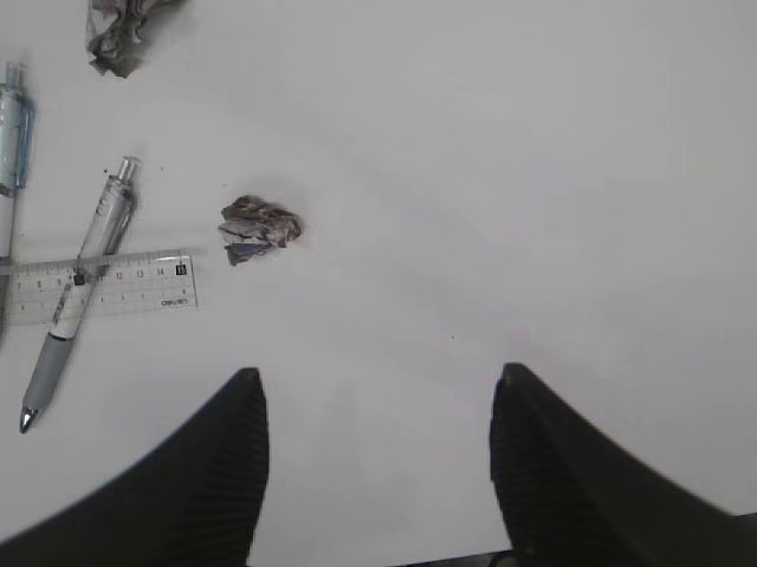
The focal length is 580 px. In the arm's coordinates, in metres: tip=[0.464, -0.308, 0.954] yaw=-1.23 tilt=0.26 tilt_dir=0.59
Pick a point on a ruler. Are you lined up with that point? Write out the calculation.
Ruler: at (140, 282)
Going straight down, the gripper lands at: (391, 253)
Error right in the picture ≈ -0.123 m
Error up in the picture ≈ -0.015 m
Picture right, in the arm's axes = (cos(yaw), sin(yaw)) = (cos(-1.23), sin(-1.23)) = (0.334, -0.942)
Picture up, in the arm's axes = (-sin(yaw), cos(yaw)) = (0.942, 0.334)
Move = error right × picture right + error up × picture up = -0.123 × (0.334, -0.942) + (-0.015) × (0.942, 0.334) = (-0.055, 0.111) m
Goal = tip + move = (0.464, -0.308) + (-0.055, 0.111) = (0.409, -0.197) m
Distance to move = √((-0.055)² + 0.111²) = 0.124 m
Lined up (within 0.02 m)? 0.124 ≥ 0.02, so no
